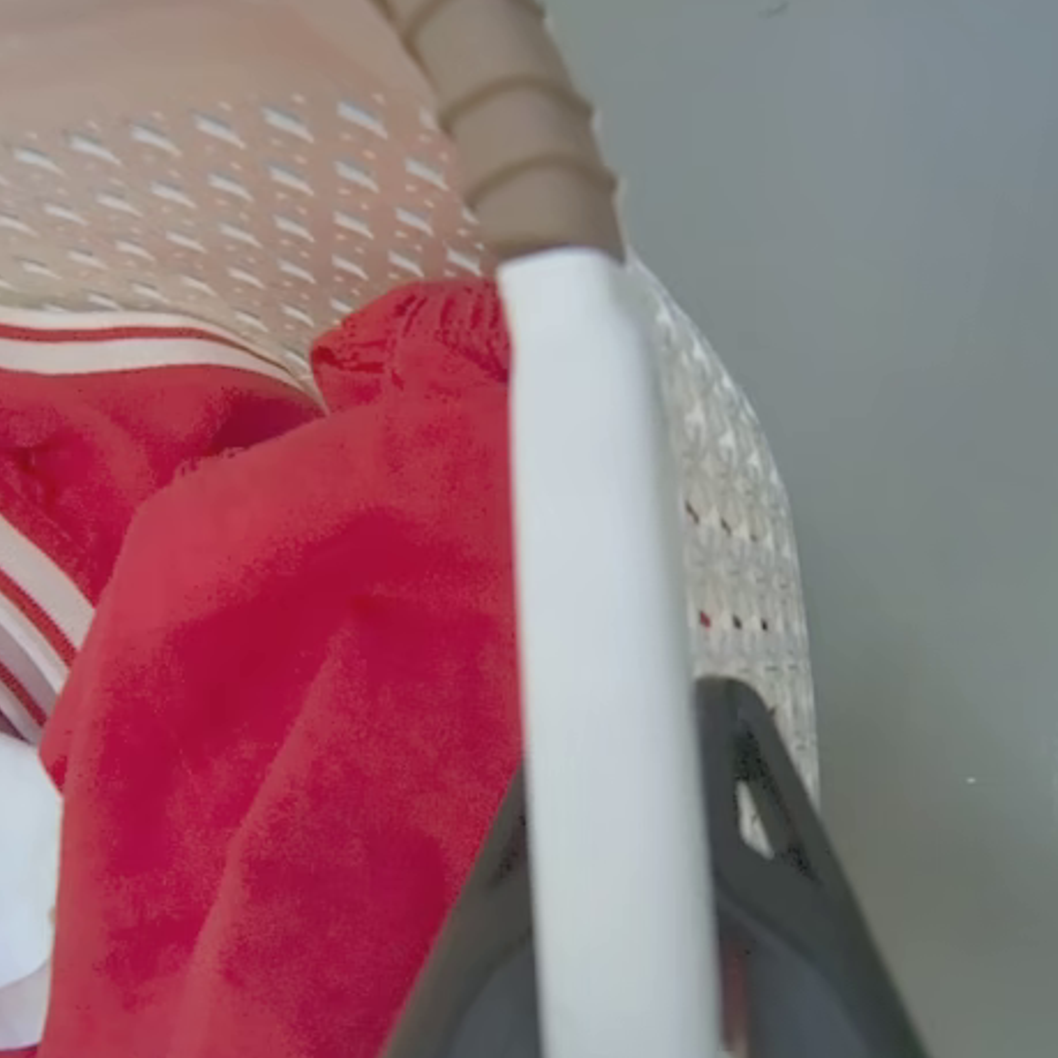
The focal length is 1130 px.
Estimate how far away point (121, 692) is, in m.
0.150
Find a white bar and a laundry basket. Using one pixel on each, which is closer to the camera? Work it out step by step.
White bar: pixel (602, 641), depth ≈ 7.1 cm
Laundry basket: pixel (102, 54), depth ≈ 15.1 cm
Compare the depths: 7.1 < 15.1
Closer to the camera: white bar
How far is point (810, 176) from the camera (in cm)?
23.2
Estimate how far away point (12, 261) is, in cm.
20.1
